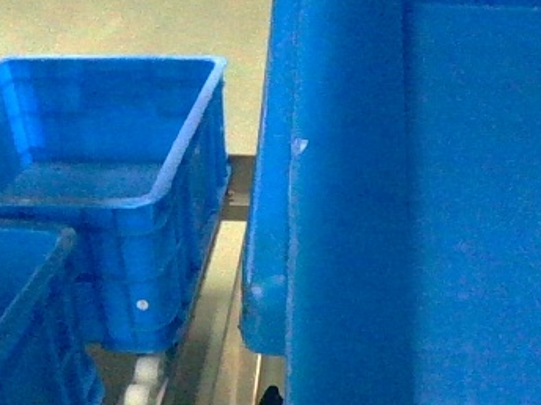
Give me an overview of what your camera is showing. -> Blue plastic containers are on the left, and one of them looks empty inside. A large, blurry blue surface very close to the camera fills the right side. Between them is a narrow gap with a pale surface and some brownish strips.
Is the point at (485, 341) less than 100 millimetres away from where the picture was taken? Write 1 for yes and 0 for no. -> 0
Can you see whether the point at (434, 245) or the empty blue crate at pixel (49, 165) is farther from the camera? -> The empty blue crate at pixel (49, 165).
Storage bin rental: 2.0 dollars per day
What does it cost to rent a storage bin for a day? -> Renting a storage bin costs 2.0 dollars per day.
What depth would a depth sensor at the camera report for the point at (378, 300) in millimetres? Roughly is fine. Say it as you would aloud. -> Seventy-four millimetres.
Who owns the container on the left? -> I can't tell from the photo.
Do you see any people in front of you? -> No, nobody is in view.
